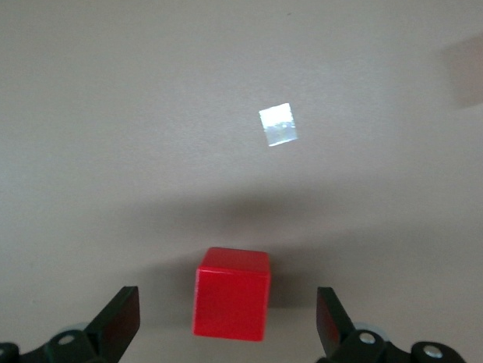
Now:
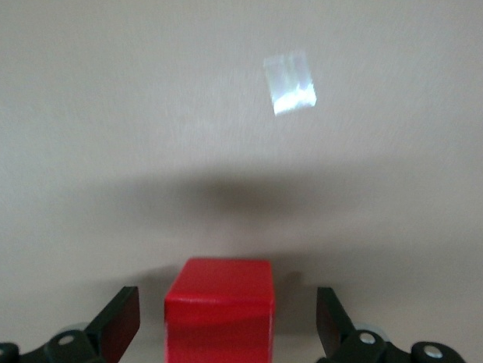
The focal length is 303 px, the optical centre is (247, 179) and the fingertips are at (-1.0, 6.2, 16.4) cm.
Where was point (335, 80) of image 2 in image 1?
[310, 121]
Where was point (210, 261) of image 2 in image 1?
[226, 250]
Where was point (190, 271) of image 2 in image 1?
[211, 256]
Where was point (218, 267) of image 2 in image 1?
[232, 253]
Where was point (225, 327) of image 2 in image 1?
[236, 290]
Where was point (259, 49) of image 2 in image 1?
[256, 102]
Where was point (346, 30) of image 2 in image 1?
[317, 88]
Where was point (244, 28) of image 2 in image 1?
[245, 88]
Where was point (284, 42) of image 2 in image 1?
[274, 97]
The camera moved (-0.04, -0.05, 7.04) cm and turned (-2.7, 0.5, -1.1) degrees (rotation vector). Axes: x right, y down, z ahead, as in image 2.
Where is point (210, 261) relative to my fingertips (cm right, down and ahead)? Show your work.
In image 1: (226, 250)
Lens distortion: small, but there's too little parallax to triangulate reliably
Depth by eye ≈ 17.3 cm
Right of the camera = (x − centre x) × depth ÷ focal length = (210 − 247) × 17.3 ÷ 303 = -2.1 cm
Down from the camera = (y − centre y) × depth ÷ focal length = (261 − 179) × 17.3 ÷ 303 = 4.7 cm
From the fingertips = (right, down, depth) − fingertips = (-2.1, 4.7, 17.3) − (-1.0, 6.2, 16.4) = (-1.1, -1.5, 0.9) cm
Between the fingers? maybe
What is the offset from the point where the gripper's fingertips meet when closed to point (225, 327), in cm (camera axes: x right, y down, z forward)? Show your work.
In image 1: (236, 290)
Lens distortion: small
Without the rotation = (236, 290) rotated by (2.7, -0.5, 1.1) degrees = (232, 274)
Shift in y = 274 − 327 = -53 px
Pixels from centre = 274 − 179 = 95 px
Depth = (focal length × move down − pixels from centre × move ahead) ÷ shift = (303 × (-0.05) − 95 × 7.04) ÷ (-53) = (-15.15 − 668.8) ÷ (-53) = -683.95 ÷ (-53) = 12.9 cm
Right of the camera = (x − centre x) × depth ÷ focal length = (225 − 247) × 12.9 ÷ 303 = -0.9 cm
Down from the camera = (y − centre y) × depth ÷ focal length = (327 − 179) × 12.9 ÷ 303 = 6.3 cm
From the fingertips = (right, down, depth) − fingertips = (-0.9, 6.3, 12.9) − (-1.0, 6.2, 16.4) = (0.1, 0.1, -3.5) cm
Between the fingers? maybe
